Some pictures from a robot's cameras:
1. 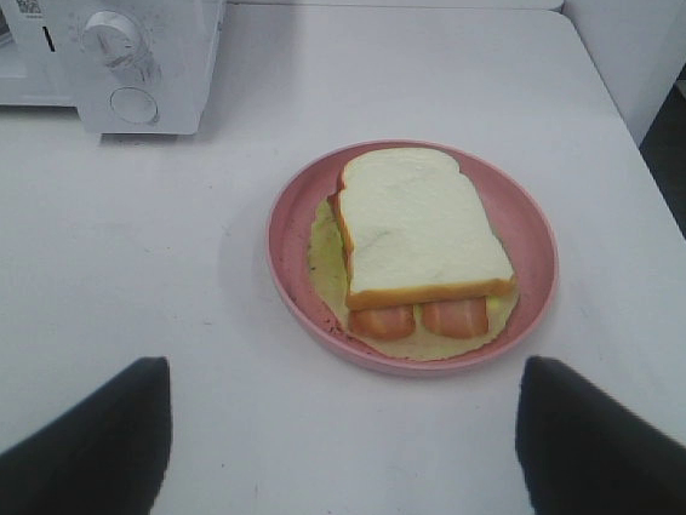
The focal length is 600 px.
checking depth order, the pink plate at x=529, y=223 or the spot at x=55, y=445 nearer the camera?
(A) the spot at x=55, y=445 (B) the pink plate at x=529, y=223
A

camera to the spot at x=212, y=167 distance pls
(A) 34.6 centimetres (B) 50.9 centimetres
B

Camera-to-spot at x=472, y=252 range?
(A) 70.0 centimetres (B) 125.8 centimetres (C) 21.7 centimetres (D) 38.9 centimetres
D

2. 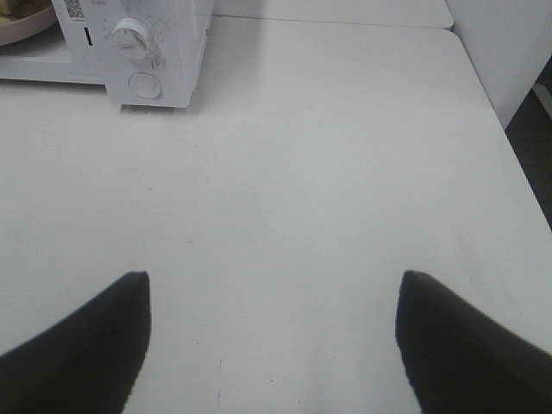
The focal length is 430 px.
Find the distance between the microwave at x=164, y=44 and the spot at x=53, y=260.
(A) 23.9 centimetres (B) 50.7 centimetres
A

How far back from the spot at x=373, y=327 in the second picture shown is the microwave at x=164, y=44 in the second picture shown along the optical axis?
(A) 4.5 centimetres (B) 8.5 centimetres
B

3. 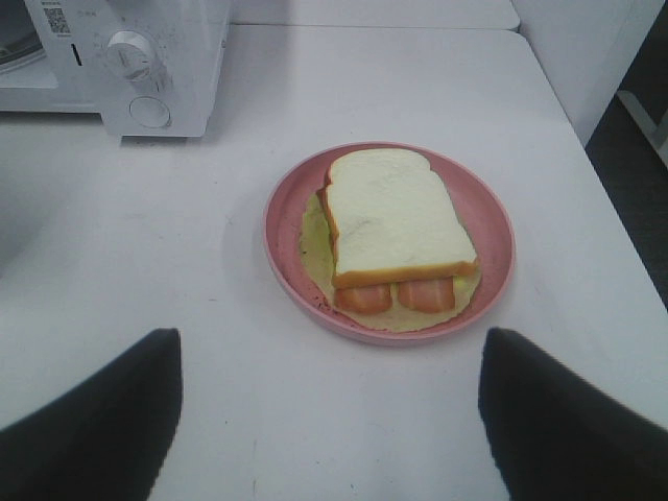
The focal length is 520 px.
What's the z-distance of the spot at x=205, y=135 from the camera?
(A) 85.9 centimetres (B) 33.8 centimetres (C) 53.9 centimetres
C

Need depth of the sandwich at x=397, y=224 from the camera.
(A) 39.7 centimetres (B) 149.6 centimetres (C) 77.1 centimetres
A

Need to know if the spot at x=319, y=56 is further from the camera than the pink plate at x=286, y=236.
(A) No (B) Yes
B

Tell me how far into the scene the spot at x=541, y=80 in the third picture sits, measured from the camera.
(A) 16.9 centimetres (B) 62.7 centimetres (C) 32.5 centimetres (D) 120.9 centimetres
B

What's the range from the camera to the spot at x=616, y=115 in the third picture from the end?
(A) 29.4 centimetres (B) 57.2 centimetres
B

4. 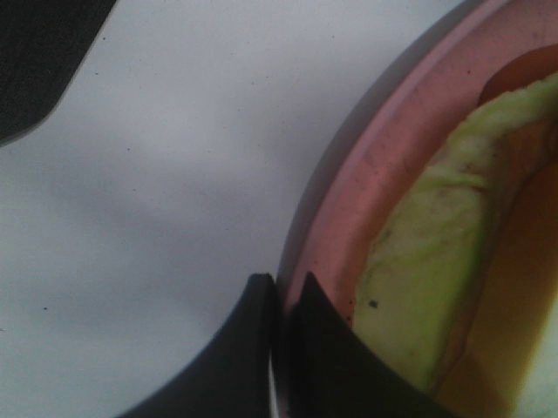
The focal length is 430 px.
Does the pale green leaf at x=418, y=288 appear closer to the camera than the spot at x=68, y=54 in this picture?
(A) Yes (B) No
A

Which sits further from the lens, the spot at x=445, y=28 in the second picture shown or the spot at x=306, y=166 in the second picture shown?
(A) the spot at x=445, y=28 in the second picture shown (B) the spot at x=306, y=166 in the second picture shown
A

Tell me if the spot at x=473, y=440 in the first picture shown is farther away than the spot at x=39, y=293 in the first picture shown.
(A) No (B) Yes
A

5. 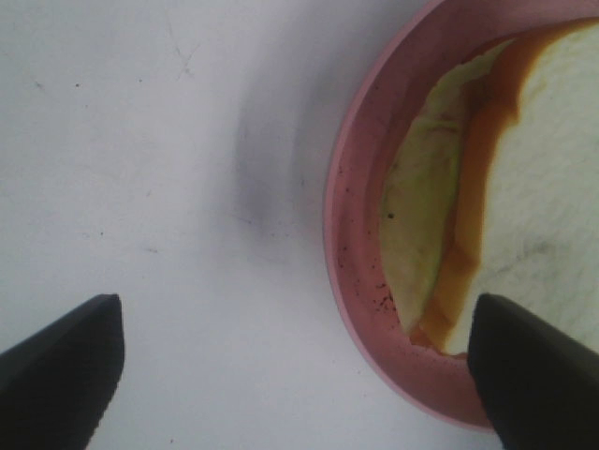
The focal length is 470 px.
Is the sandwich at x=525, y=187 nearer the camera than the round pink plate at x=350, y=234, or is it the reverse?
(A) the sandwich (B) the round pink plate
A

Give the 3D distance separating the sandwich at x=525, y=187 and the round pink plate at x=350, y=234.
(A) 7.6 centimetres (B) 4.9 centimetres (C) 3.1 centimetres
A

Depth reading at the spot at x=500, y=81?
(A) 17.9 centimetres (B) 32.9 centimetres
A

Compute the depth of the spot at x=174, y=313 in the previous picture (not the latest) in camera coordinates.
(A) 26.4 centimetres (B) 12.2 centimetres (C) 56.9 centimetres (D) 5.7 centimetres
A

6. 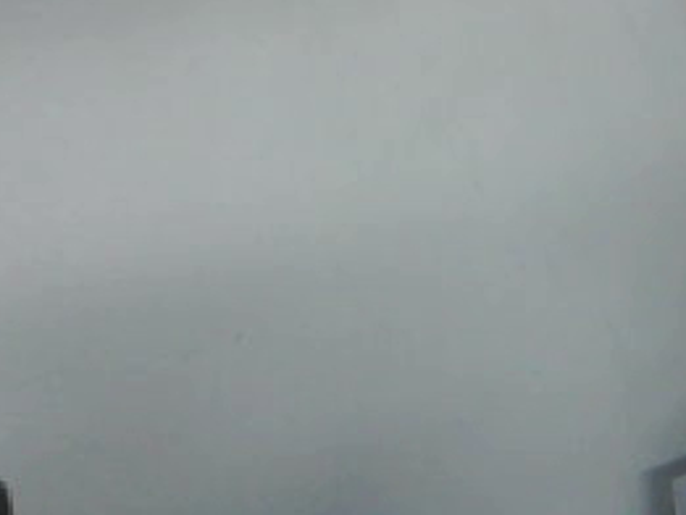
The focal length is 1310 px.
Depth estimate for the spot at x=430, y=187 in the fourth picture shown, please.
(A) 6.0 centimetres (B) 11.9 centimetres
B

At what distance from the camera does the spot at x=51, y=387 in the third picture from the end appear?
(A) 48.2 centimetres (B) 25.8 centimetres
B

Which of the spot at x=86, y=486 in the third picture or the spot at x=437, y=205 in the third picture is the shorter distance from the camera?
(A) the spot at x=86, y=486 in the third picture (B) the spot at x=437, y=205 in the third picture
A

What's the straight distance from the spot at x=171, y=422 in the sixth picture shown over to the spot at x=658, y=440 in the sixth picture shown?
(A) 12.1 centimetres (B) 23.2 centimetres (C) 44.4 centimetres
A

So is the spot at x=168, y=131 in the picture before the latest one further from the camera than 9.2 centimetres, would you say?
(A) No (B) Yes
B

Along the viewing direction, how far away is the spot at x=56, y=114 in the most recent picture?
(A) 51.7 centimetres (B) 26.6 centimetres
B

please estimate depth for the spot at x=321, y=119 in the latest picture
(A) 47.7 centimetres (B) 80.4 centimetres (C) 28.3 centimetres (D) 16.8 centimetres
C

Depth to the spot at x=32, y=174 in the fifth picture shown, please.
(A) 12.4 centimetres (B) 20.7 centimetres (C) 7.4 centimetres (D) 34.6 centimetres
B

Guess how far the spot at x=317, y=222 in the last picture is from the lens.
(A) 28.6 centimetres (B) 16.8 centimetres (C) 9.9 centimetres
A

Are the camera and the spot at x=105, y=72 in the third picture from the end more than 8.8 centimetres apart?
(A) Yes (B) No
A

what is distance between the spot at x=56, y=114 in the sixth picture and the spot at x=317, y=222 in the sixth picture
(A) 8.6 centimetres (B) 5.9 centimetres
B

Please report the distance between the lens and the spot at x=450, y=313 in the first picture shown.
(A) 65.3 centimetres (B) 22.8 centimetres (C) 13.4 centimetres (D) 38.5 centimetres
D

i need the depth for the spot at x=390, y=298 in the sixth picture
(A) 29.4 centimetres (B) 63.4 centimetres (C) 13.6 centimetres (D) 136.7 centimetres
A

